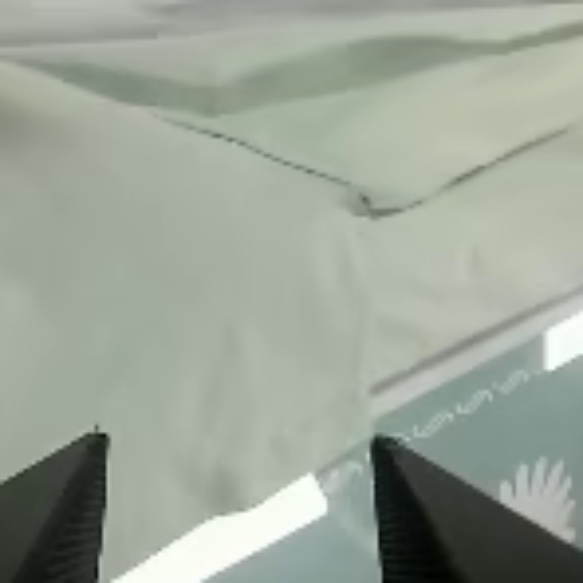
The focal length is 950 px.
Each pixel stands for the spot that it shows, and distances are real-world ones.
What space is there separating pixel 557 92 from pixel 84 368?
0.998 ft

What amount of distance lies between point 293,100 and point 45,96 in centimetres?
10.6

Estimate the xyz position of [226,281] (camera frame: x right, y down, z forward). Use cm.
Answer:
(-2.3, -0.4, 34.1)

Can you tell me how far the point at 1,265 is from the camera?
0.901 feet

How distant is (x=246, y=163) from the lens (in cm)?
34.0

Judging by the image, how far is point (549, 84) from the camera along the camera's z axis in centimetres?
48.4

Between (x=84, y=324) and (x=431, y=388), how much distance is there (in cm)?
20.0

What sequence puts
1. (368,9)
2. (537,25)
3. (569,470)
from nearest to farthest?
(368,9) → (537,25) → (569,470)

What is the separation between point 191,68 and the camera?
316 millimetres

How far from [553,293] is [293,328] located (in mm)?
204

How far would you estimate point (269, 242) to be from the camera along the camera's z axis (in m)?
0.355

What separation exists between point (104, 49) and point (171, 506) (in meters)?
0.159

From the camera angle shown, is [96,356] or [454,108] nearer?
[96,356]

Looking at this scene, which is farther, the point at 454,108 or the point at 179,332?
the point at 454,108

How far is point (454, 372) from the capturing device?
0.458m

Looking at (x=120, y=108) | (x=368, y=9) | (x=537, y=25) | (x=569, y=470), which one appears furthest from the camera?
(x=569, y=470)

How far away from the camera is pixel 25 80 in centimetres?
27.3

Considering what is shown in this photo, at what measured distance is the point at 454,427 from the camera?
1.528ft

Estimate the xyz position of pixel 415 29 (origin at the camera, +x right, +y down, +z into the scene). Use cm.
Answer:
(5.1, -10.9, 40.0)

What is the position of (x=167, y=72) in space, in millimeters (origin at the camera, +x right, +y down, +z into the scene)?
(-40, -71, 310)

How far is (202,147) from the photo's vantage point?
0.325 meters

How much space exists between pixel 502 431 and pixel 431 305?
0.104 m

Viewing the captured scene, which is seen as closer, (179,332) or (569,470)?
(179,332)
